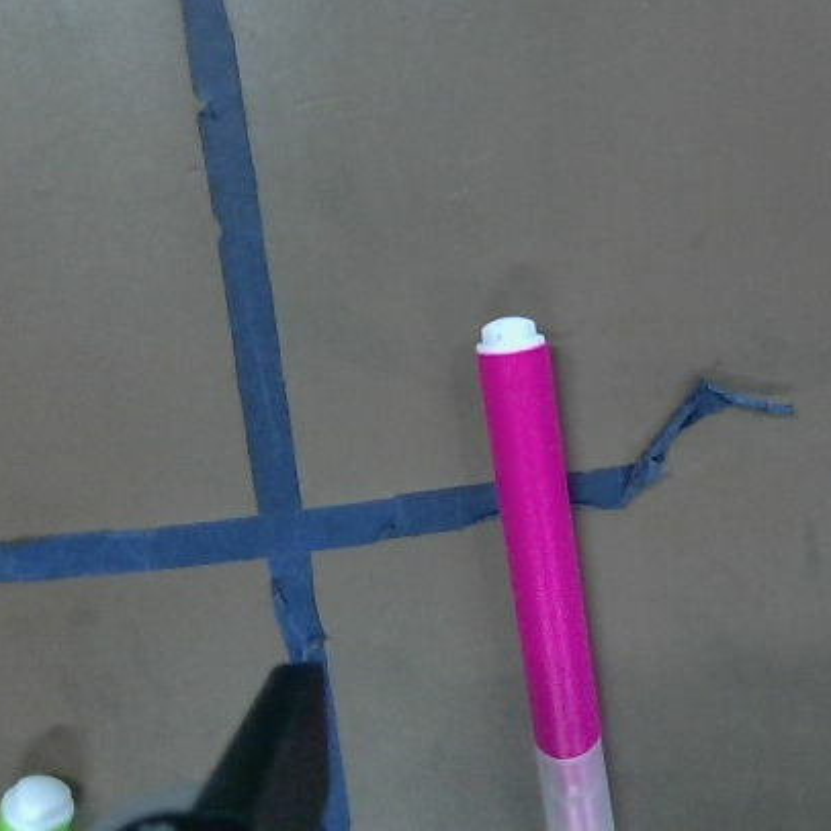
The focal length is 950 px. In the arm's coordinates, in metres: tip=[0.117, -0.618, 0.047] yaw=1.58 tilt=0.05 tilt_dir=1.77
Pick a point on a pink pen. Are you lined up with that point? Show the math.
Pink pen: pixel (516, 371)
Spot straight below the gripper: (583, 581)
Gap right in the picture ≈ -0.015 m
Gap up in the picture ≈ 0.049 m
Picture right, in the arm's axes = (cos(yaw), sin(yaw)) = (cos(1.58), sin(1.58)) = (-0.009, 1.000)
Picture up, in the arm's axes = (-sin(yaw), cos(yaw)) = (-1.000, -0.009)
Move = gap right × picture right + gap up × picture up = -0.015 × (-0.009, 1.000) + 0.049 × (-1.000, -0.009) = (-0.049, -0.015) m
New position = tip + move = (0.117, -0.618) + (-0.049, -0.015) = (0.068, -0.633) m
Length of the move = √((-0.049)² + (-0.015)²) = 0.051 m
Lined up (within 0.02 m)? 0.051 ≥ 0.02, so no
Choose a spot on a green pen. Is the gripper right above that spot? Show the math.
Green pen: pixel (37, 801)
Spot straight below the gripper: (583, 581)
Gap right in the picture ≈ -0.122 m
Gap up in the picture ≈ -0.045 m
Picture right, in the arm's axes = (cos(yaw), sin(yaw)) = (cos(1.58), sin(1.58)) = (-0.009, 1.000)
Picture up, in the arm's axes = (-sin(yaw), cos(yaw)) = (-1.000, -0.009)
Move = gap right × picture right + gap up × picture up = -0.122 × (-0.009, 1.000) + (-0.045) × (-1.000, -0.009) = (0.046, -0.122) m
New position = tip + move = (0.117, -0.618) + (0.046, -0.122) = (0.163, -0.740) m
Length of the move = √(0.046² + (-0.122)²) = 0.130 m
Lined up (within 0.02 m)? 0.130 ≥ 0.02, so no
